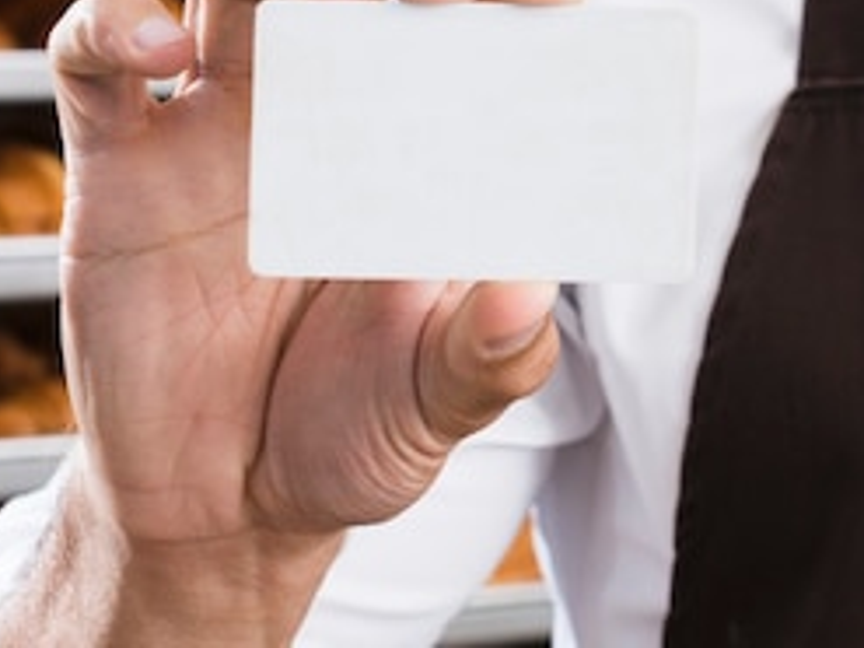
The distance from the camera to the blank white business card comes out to 0.970 m.
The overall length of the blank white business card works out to 0.098 m.
